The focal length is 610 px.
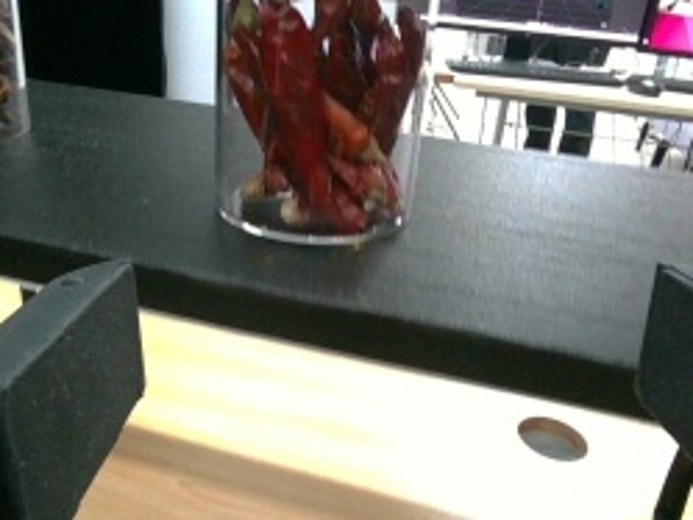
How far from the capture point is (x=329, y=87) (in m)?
0.160

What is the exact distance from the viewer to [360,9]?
15.5 cm

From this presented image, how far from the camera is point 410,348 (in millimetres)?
136

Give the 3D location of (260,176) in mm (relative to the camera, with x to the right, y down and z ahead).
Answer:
(-24, -24, 170)

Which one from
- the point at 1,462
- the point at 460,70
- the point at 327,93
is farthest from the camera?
the point at 460,70

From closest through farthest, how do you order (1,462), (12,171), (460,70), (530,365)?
(1,462) < (530,365) < (12,171) < (460,70)

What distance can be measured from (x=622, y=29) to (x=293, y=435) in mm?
1904

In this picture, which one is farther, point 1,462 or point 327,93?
point 327,93

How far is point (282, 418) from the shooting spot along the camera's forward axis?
0.407 m

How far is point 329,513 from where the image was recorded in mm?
338

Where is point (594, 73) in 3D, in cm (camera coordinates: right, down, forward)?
(66.1, -49.9, 161.9)

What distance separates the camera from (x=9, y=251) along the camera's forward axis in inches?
6.08

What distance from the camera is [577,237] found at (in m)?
0.199

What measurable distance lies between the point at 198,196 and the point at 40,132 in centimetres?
10.4

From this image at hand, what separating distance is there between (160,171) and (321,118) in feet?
0.281

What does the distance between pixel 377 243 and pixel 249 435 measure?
254 millimetres

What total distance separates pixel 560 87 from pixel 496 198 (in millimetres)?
1379

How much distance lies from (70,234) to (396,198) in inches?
3.59

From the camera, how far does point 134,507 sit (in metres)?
0.325

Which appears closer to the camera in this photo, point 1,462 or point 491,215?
point 1,462

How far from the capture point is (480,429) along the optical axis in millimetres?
418

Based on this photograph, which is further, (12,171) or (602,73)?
(602,73)

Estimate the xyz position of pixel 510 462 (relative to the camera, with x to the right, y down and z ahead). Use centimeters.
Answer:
(10.5, 13.1, 39.1)
